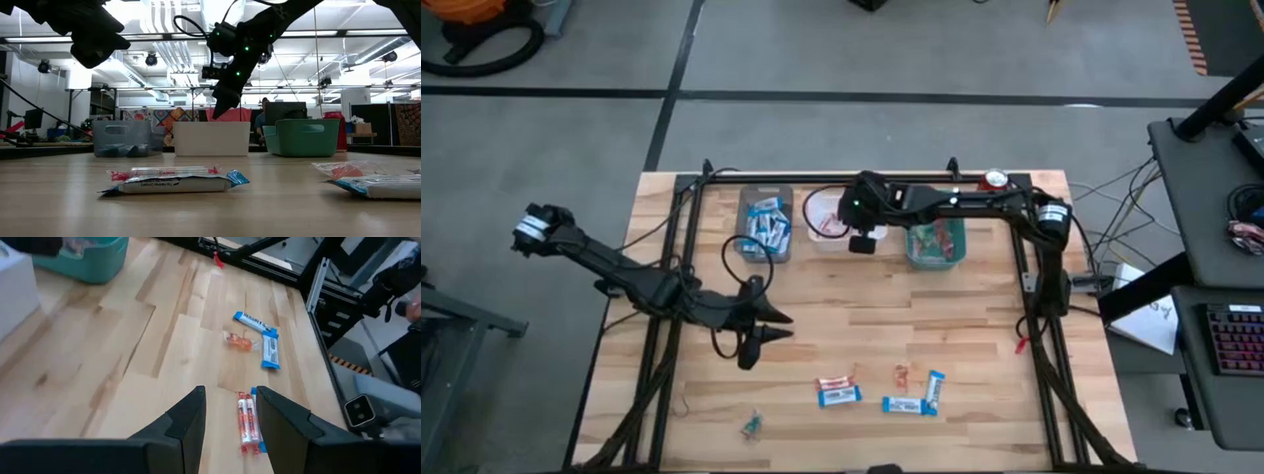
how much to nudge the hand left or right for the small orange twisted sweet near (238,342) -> right by 1.4 in
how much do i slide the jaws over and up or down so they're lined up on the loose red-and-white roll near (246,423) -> right by 1.4 in; down by 5.0 in
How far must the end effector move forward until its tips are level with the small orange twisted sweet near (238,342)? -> approx. 11.0 in
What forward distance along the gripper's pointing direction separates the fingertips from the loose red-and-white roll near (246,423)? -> approx. 5.7 in
